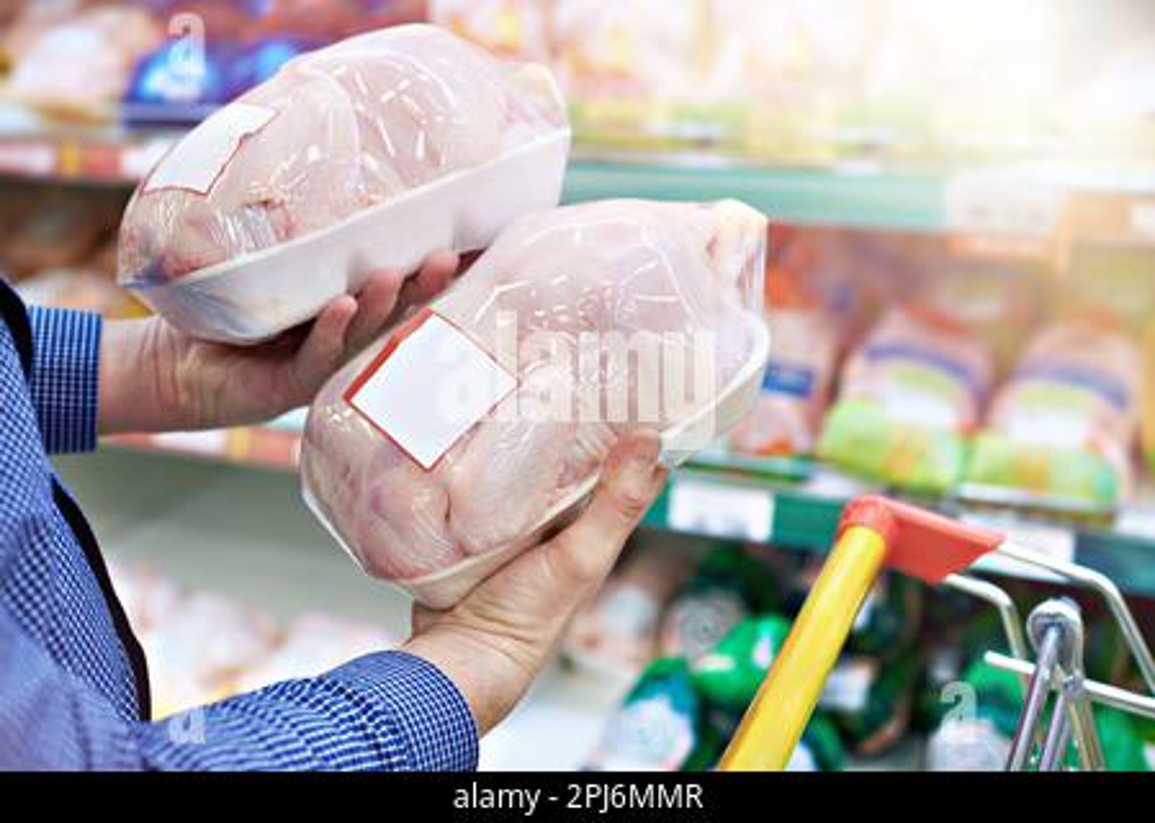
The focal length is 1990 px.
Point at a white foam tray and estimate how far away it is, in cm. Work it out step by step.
Position in the image: (361, 248)
Edges: (171, 320), (567, 155)
Size in the image = √((567 − 171)² + (320 − 155)²) = 429 px
Physical size ≈ 23.5 cm
Depth = focal length × physical size / size in the image = 1990 × 23.5 / 429 = 109.0 cm
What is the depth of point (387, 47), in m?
1.100
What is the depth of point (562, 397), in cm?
102.7
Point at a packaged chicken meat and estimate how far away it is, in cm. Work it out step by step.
Position in the image: (538, 387)
Edges: (333, 525), (765, 227)
Size in the image = √((765 − 333)² + (525 − 227)²) = 525 px
Physical size ≈ 27.3 cm
Depth = focal length × physical size / size in the image = 1990 × 27.3 / 525 = 103.5 cm
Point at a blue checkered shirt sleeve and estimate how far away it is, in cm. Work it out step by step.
Position in the image: (65, 376)
Edges: (63, 309), (68, 451)
Size in the image = √((68 − 63)² + (451 − 309)²) = 142 px
Physical size ≈ 8.7 cm
Depth = focal length × physical size / size in the image = 1990 × 8.7 / 142 = 121.9 cm
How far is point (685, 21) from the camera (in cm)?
174.9
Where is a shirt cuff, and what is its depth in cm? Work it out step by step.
Position in the image: (418, 708)
Edges: (363, 657), (477, 765)
Size in the image = √((477 − 363)² + (765 − 657)²) = 157 px
Physical size ≈ 7.7 cm
Depth = focal length × physical size / size in the image = 1990 × 7.7 / 157 = 97.6 cm
